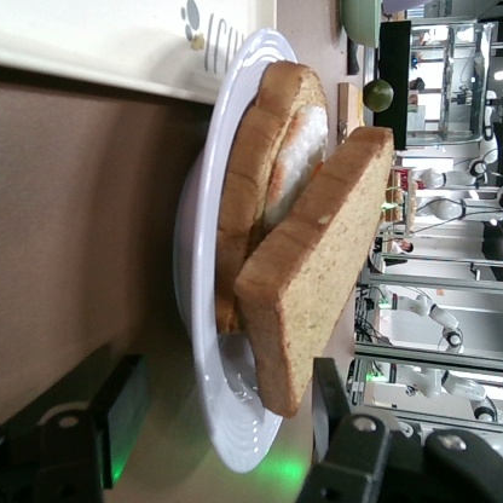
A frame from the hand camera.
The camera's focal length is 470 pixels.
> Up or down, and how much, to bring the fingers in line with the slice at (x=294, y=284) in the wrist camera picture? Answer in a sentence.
The up/down offset of the slice at (x=294, y=284) from the tool axis, in the gripper frame, is 34 millimetres up.
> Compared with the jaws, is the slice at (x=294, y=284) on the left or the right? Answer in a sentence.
Compared with the jaws, the slice at (x=294, y=284) is off to the right.
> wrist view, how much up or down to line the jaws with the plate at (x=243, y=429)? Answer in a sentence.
On the wrist cam picture, the plate at (x=243, y=429) is away from where the fingers aim, vertically, by 38 millimetres down.
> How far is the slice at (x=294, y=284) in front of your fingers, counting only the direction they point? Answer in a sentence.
Looking down the gripper's axis, the fingertips are behind the slice at (x=294, y=284) by 23 millimetres.
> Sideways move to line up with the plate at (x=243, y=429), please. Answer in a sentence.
For the fingers to line up with the plate at (x=243, y=429), the hand should shift 4 millimetres right.
